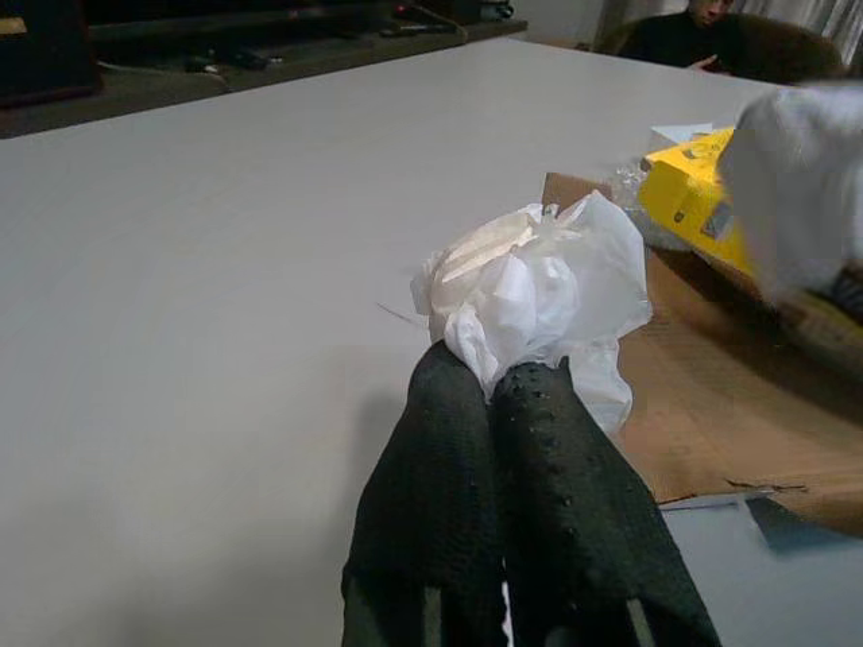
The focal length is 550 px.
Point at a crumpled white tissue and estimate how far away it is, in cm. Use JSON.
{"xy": [533, 276], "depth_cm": 9.5}
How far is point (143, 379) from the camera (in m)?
0.23
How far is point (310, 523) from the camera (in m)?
0.18
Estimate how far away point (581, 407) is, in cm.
7.4
